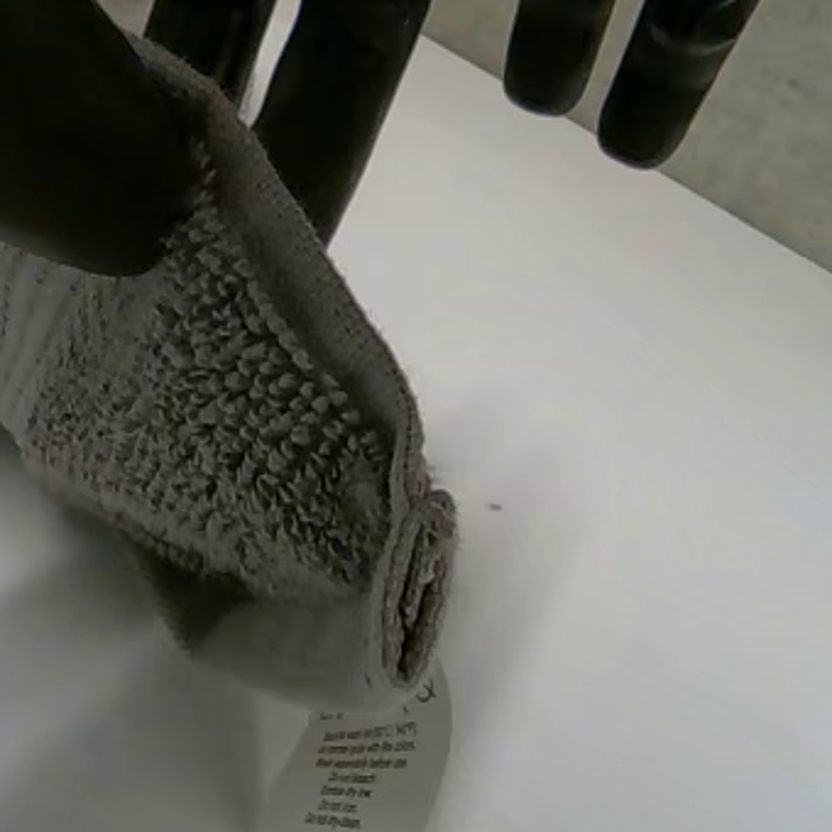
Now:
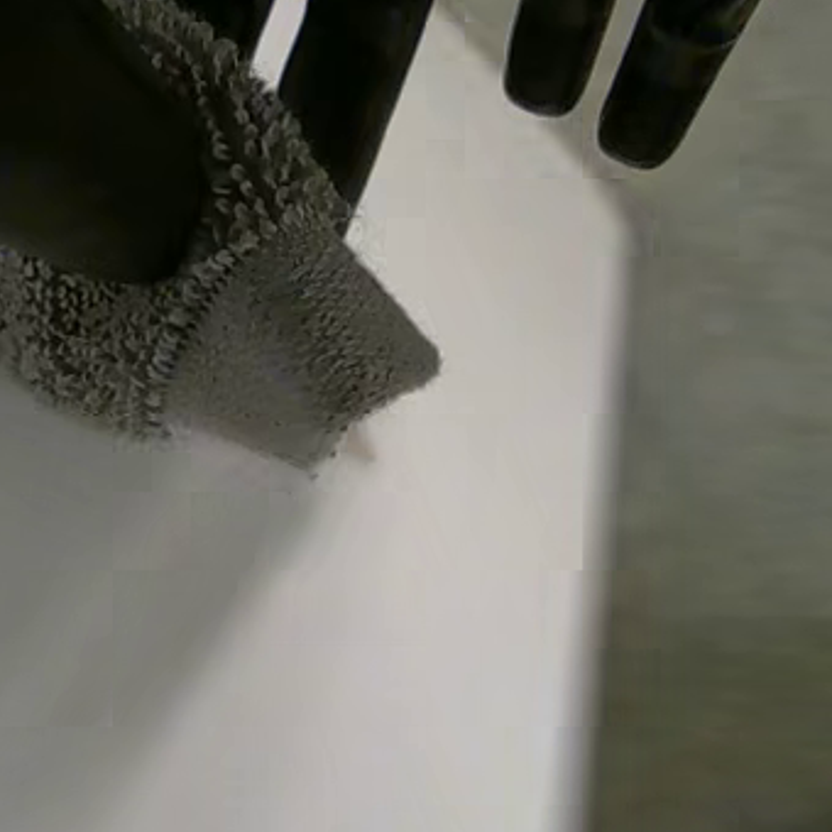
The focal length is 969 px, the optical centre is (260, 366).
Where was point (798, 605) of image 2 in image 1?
out of view
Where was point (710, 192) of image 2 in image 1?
out of view
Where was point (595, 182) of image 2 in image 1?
out of view
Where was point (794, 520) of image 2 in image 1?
out of view
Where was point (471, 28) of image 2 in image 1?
out of view
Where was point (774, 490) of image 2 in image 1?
out of view
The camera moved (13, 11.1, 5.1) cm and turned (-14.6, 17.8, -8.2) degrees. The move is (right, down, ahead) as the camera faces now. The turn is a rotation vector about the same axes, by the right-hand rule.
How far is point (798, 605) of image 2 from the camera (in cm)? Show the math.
Match in image 1: out of view, so can't triangulate
Depth ≈ 70.3 cm
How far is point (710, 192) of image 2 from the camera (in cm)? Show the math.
Match in image 1: out of view, so can't triangulate
Depth ≈ 60.5 cm
